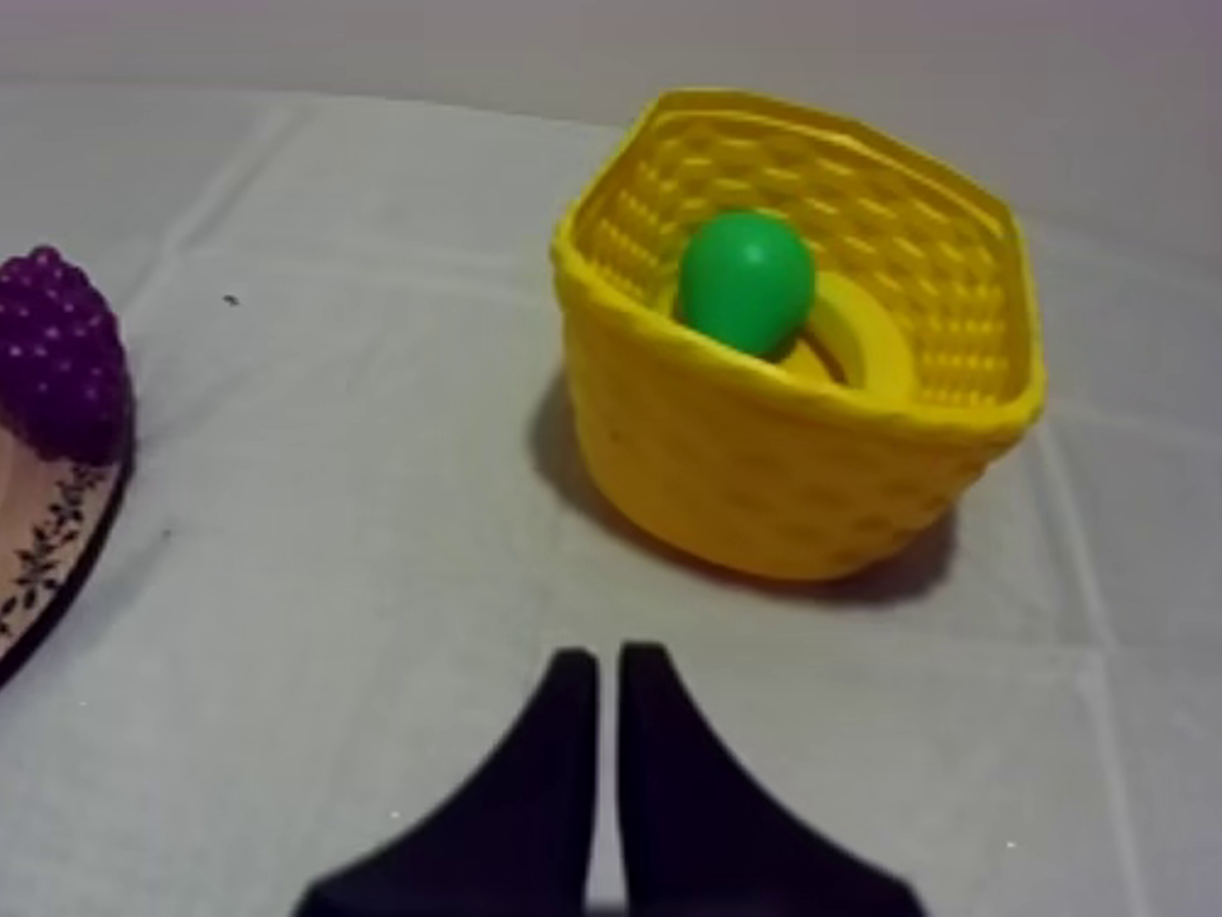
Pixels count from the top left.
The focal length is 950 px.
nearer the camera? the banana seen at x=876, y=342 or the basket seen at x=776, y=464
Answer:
That would be the basket.
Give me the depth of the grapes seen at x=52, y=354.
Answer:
The grapes seen at x=52, y=354 sits about 11.8 inches away.
